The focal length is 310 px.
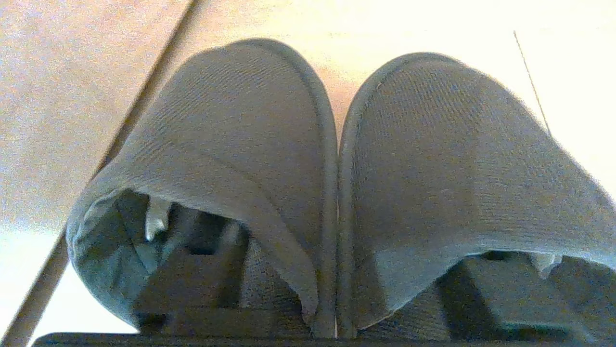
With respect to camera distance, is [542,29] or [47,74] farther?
[542,29]

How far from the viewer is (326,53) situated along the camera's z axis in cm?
26.6

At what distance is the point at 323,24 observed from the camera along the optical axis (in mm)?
284

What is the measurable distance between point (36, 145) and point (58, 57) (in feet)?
0.161

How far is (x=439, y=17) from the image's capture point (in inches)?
10.59

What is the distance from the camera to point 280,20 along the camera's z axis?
0.969 ft

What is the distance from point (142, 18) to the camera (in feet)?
0.729

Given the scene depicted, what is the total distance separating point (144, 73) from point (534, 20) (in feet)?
1.030

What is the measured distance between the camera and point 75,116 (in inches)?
7.09

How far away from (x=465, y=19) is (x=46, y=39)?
0.295 meters

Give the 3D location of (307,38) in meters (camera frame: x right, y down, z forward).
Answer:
(-0.003, -0.124, 0.277)

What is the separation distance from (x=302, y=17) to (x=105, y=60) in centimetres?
17.4

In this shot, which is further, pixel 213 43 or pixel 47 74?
pixel 213 43

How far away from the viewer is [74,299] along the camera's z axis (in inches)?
7.09

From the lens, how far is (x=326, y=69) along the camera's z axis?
10.07 inches

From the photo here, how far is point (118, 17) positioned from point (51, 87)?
0.070 metres

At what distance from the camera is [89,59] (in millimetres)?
184

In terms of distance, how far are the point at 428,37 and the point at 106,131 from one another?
256 mm

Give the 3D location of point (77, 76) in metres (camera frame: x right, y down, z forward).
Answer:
(-0.135, -0.059, 0.178)

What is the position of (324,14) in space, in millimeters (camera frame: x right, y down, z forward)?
(13, -153, 291)
